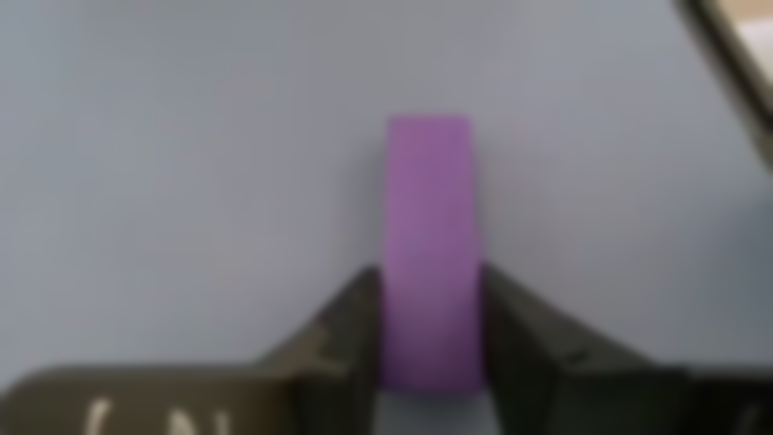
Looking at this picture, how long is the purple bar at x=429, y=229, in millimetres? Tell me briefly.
About 74 millimeters, I think.
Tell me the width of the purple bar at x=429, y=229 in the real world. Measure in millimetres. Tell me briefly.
Probably around 24 millimeters.
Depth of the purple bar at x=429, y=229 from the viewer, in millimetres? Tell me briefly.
Its depth is about 103 millimeters.
